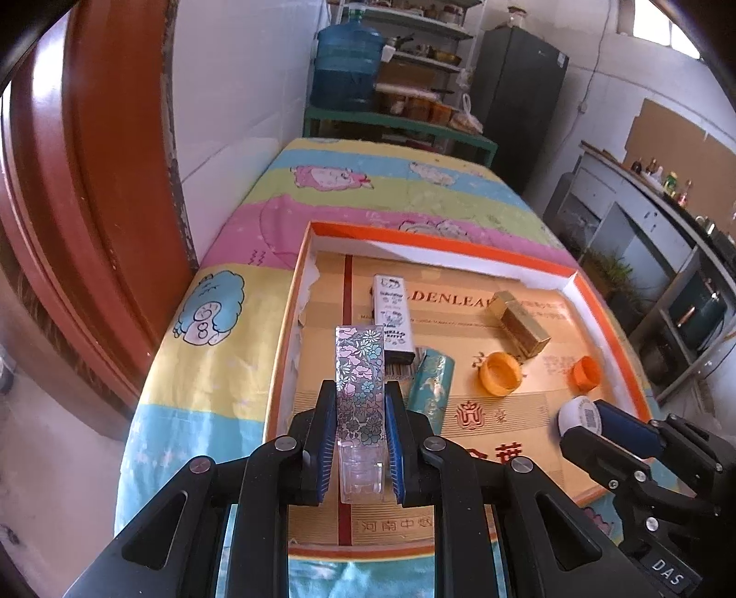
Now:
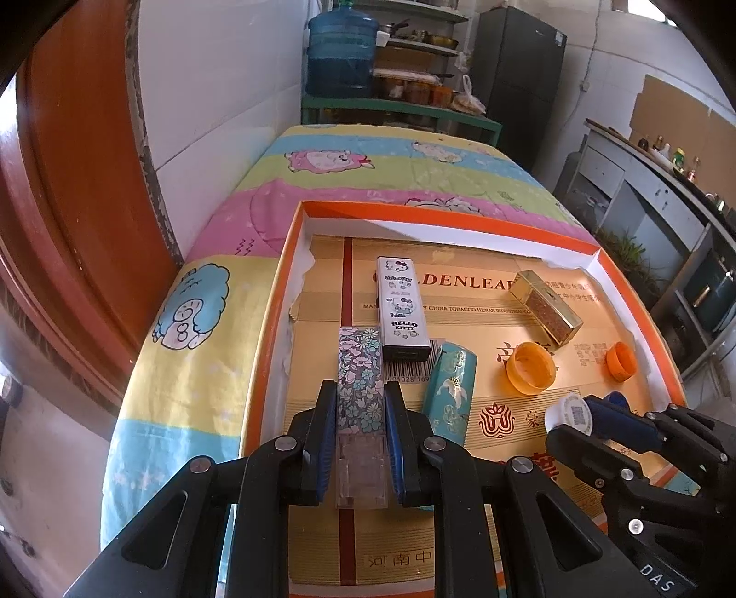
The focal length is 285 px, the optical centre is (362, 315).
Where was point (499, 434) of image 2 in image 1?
[472, 427]
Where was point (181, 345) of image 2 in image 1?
[201, 342]
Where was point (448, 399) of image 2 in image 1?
[429, 393]
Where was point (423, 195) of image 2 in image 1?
[417, 218]
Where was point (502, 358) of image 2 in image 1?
[476, 364]
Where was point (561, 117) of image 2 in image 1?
[557, 138]
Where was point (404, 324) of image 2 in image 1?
[394, 333]
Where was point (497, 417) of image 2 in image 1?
[470, 413]
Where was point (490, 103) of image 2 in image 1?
[487, 122]
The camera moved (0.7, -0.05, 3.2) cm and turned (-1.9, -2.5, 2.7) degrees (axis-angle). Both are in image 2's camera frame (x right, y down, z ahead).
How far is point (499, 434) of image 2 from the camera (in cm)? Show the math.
Same point in image 1: (472, 427)
Lens distortion: too large to triangulate
Estimated depth ≈ 12.4 cm
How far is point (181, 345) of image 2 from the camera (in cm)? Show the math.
Same point in image 1: (201, 342)
Lens distortion: too large to triangulate
Estimated depth ≈ 14.3 cm
